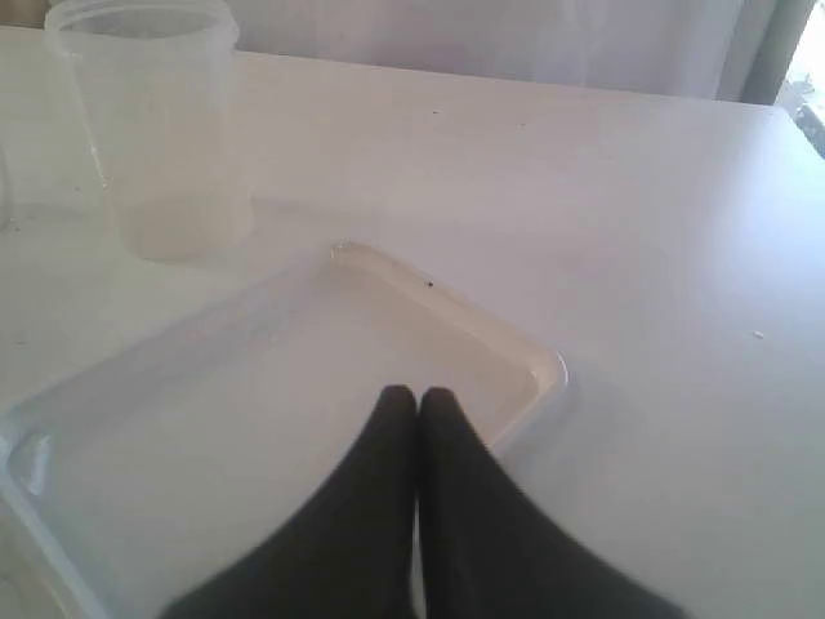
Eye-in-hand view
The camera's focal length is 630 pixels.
In the wrist camera image, does the gripper need to move up or down to point straight at the frosted whitish cup at <154, 130>?
Up.

Say how far the tool tip is from the white tray at <259, 412>. Answer in inches.
7.4 in.

Lateral offset direction of the frosted whitish cup at <154, 130> relative to the TCP: left or right?
Left.

